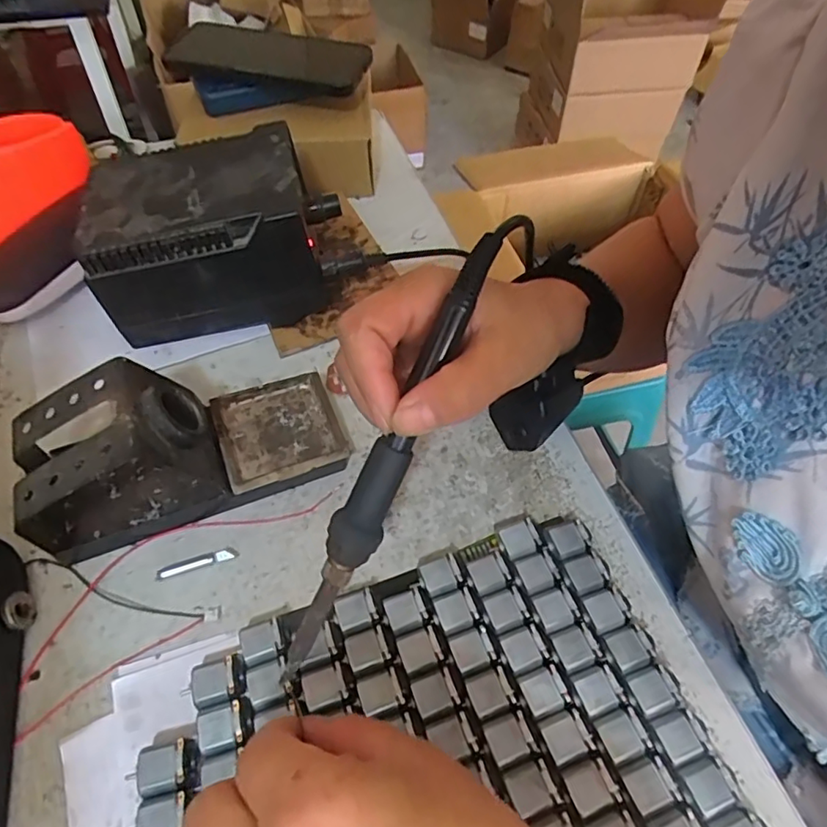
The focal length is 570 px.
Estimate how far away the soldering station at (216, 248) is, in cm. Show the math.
Edges: (79, 264), (312, 213)
True size ≈ 16.7 cm
Apparent size = √((312 − 79)² + (264 − 213)²) = 239 px
Depth = focal length × true size / apparent size = 570 × 16.7 / 239 = 39.8 cm
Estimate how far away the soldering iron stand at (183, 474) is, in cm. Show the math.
Edges: (12, 504), (327, 394)
True size ≈ 18.5 cm
Apparent size = √((327 − 12)² + (504 − 394)²) = 334 px
Depth = focal length × true size / apparent size = 570 × 18.5 / 334 = 31.6 cm
